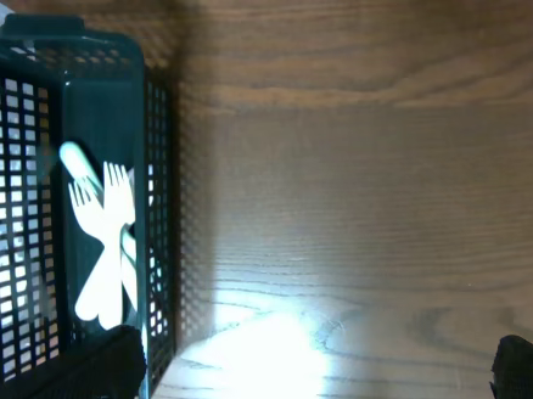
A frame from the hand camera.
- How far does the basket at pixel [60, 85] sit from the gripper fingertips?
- 36.7 cm
